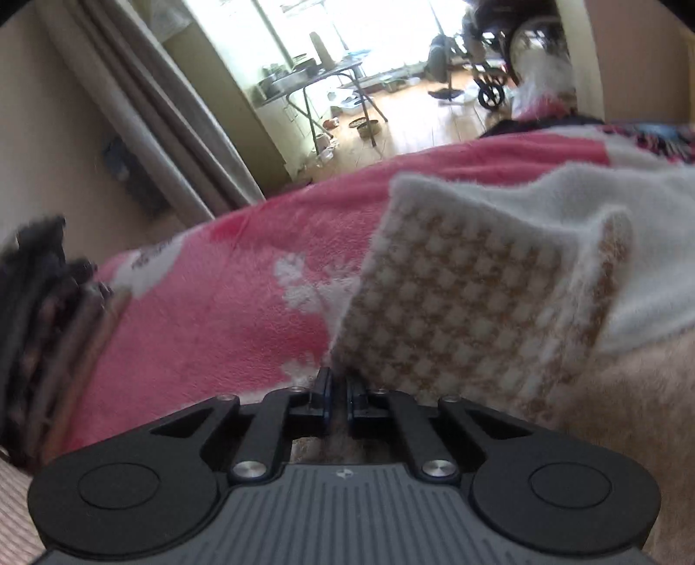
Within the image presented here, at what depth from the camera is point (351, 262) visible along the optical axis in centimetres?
19.7

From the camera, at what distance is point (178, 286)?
28.7 cm

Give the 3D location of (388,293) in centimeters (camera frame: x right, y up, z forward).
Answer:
(1.6, 0.2, 11.3)

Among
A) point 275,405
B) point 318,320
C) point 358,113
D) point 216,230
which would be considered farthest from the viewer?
point 358,113

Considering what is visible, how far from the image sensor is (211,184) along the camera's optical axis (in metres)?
1.183

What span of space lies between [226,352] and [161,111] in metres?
1.186

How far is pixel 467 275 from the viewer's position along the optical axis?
104 mm

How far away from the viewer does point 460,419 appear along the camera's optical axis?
7.4 centimetres

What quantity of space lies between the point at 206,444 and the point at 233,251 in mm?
239

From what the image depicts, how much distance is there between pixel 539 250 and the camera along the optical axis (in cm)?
9.5

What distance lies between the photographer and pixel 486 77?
1283 millimetres

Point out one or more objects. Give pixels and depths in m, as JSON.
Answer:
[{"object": "curtain", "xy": [152, 130], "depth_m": 0.929}, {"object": "garment", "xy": [456, 304], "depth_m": 0.104}, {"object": "folding table", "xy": [313, 78], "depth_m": 1.357}]

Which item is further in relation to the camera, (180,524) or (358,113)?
(358,113)

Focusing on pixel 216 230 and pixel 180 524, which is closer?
pixel 180 524

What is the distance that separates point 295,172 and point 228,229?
154.4 centimetres

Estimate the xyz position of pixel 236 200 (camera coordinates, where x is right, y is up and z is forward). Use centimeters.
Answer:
(-47.2, 43.5, 133.0)

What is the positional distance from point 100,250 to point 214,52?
3.343 ft

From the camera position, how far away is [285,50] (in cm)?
157.7
